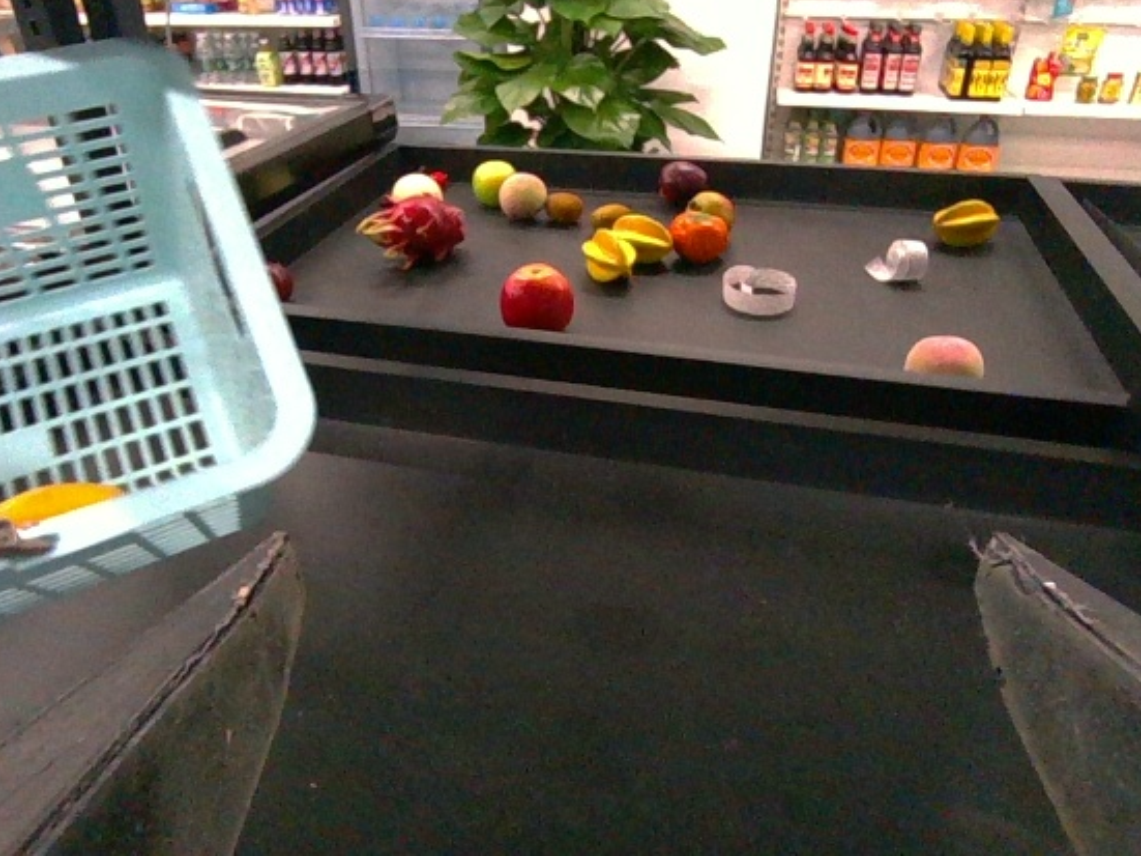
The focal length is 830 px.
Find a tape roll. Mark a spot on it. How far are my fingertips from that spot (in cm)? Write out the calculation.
Where the fingertips would meet: at (618, 554), depth: about 10.0 cm
Tape roll: at (752, 291), depth: about 110.9 cm
Ahead = object depth - fingertip depth = 110.9 - 10.0 = 100.9 cm
Right of the fingertips: about 25.9 cm
Down from the fingertips: about -12.7 cm
Distance = sqrt(ahead^2 + right^2 + down^2) = sqrt(100.9^2 + 25.9^2 + (-12.7)^2) = 104.9 cm
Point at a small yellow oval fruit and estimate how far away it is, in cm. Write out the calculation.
Pixel: (963, 224)
Edge pixels: (939, 236), (994, 212)
Apparent span = sqrt((994 - 939)^2 + (236 - 212)^2) = 60 px
Actual span: about 9.1 cm
Distance from the camera = focal length * actual span / apparent span = 830 * 9.1 / 60 = 125.9 cm
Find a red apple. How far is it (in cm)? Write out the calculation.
Pixel: (537, 301)
Edge pixels: (502, 292), (573, 298)
Apparent span = sqrt((573 - 502)^2 + (298 - 292)^2) = 71 px
Actual span: about 8.7 cm
Distance from the camera = focal length * actual span / apparent span = 830 * 8.7 / 71 = 101.7 cm
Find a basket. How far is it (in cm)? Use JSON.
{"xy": [90, 328], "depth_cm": 58.9}
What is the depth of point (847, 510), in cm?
74.4
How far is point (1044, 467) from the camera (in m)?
0.711
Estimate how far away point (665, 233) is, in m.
1.216
